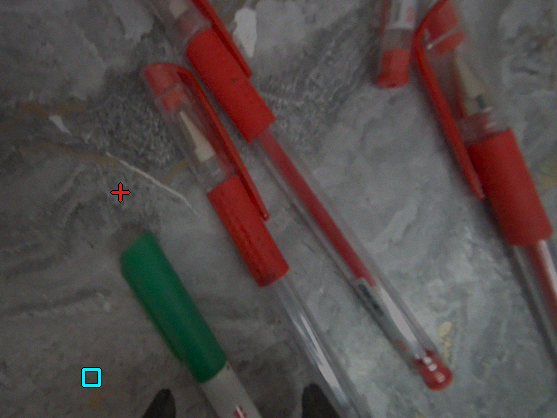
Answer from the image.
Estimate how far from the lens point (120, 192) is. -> About 9.3cm.
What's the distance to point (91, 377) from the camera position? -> About 9.5cm.
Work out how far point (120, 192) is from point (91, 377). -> About 5.4cm.
